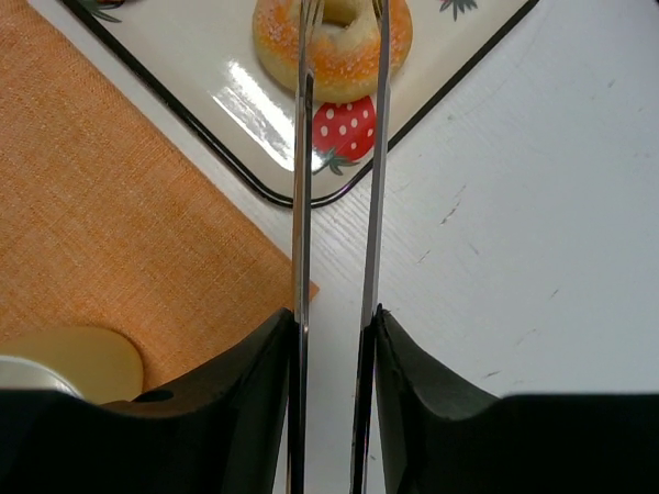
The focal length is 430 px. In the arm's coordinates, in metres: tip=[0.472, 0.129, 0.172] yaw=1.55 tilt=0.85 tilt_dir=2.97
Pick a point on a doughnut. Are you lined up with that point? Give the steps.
Doughnut: pixel (345, 55)
Going straight down, the gripper lands at: (307, 283)
Error right in the image ≈ 0.020 m
Error up in the image ≈ 0.140 m
Image right, in the arm's axes = (cos(yaw), sin(yaw)) = (cos(1.55), sin(1.55)) = (0.021, 1.000)
Image up, in the arm's axes = (-sin(yaw), cos(yaw)) = (-1.000, 0.021)
Move = error right × image right + error up × image up = 0.020 × (0.021, 1.000) + 0.140 × (-1.000, 0.021) = (-0.140, 0.023) m
New position = tip + move = (0.472, 0.129) + (-0.140, 0.023) = (0.332, 0.152) m
Distance to move = √((-0.140)² + 0.023²) = 0.142 m
Lined up (within 0.02 m)? 0.142 ≥ 0.02, so no
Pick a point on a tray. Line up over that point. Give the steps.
Tray: pixel (189, 48)
Going straight down, the gripper lands at: (307, 283)
Error right in the image ≈ -0.076 m
Error up in the image ≈ 0.152 m
Image right, in the arm's axes = (cos(yaw), sin(yaw)) = (cos(1.55), sin(1.55)) = (0.021, 1.000)
Image up, in the arm's axes = (-sin(yaw), cos(yaw)) = (-1.000, 0.021)
Move = error right × image right + error up × image up = -0.076 × (0.021, 1.000) + 0.152 × (-1.000, 0.021) = (-0.154, -0.073) m
New position = tip + move = (0.472, 0.129) + (-0.154, -0.073) = (0.318, 0.056) m
Distance to move = √((-0.154)² + (-0.073)²) = 0.170 m
Lined up to begin with (within 0.02 m)? 0.170 ≥ 0.02, so no
